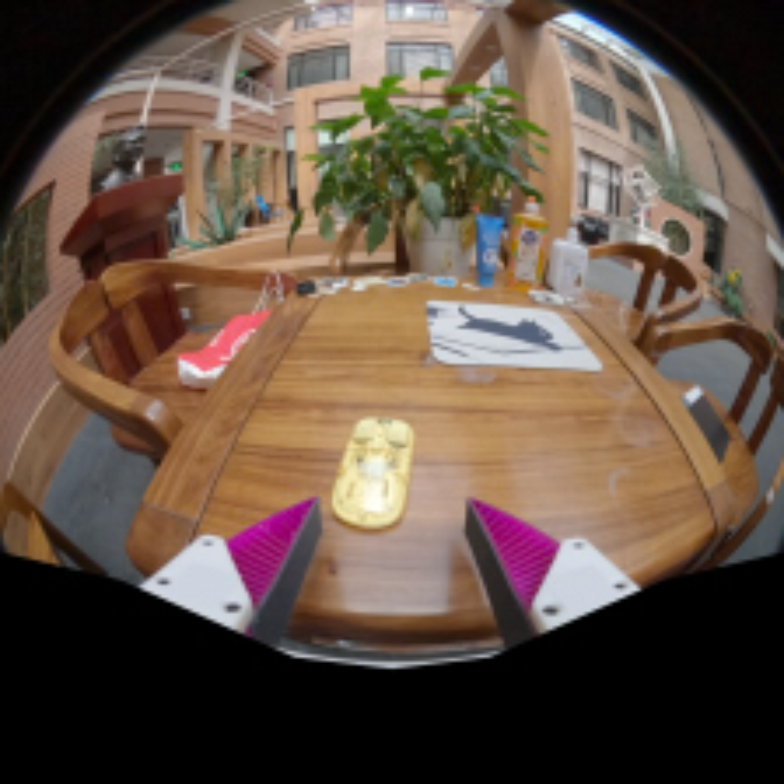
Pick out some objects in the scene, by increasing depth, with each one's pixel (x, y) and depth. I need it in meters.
1. white mouse pad: [460, 330]; 0.446 m
2. blue tube: [488, 229]; 0.553 m
3. white bottle: [568, 260]; 0.559 m
4. red and white bag: [197, 369]; 0.570 m
5. yellow bottle: [526, 264]; 0.578 m
6. green potted plant: [421, 173]; 0.803 m

